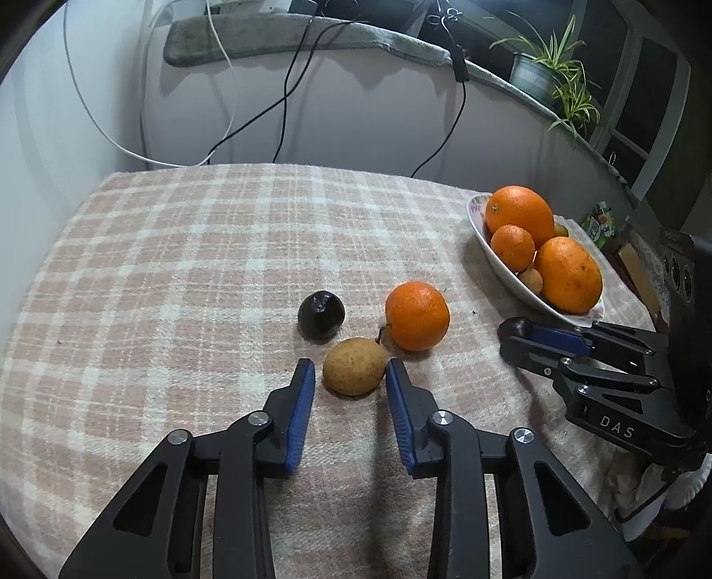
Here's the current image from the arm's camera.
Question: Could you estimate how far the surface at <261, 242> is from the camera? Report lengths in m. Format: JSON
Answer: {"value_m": 0.180}

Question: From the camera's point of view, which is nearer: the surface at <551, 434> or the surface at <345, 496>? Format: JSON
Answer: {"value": "surface at <345, 496>"}

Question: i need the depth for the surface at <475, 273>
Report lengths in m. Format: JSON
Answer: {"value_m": 0.212}

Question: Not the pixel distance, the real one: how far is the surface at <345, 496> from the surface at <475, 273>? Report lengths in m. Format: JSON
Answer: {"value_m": 0.190}

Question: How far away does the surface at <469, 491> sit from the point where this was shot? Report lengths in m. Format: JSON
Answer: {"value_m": 0.047}

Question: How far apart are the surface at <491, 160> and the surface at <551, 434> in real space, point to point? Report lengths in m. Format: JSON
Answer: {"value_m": 0.533}

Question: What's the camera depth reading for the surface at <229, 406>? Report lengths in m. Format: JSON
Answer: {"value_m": 0.106}

